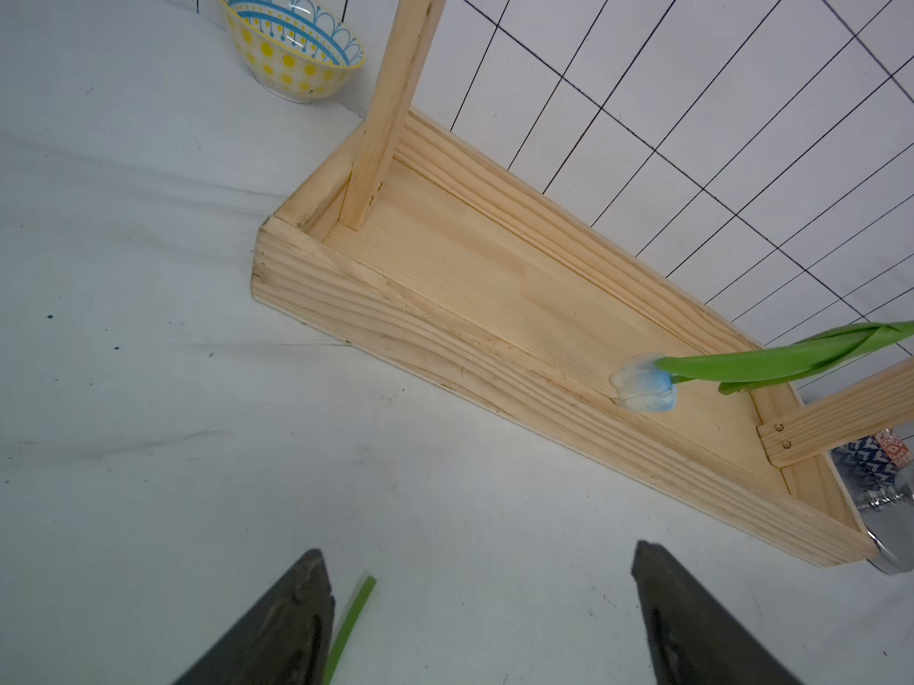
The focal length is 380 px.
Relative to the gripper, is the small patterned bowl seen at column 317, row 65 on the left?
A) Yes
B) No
A
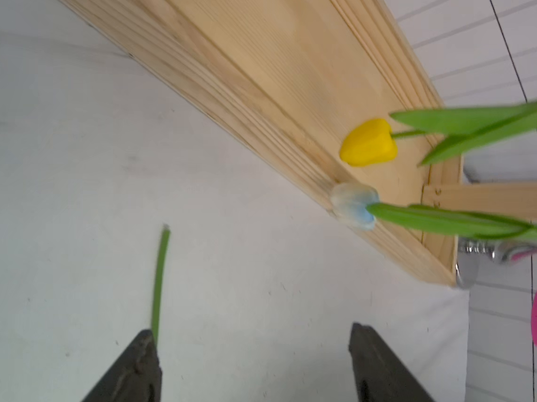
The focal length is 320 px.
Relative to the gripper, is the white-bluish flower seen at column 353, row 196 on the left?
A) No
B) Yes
A
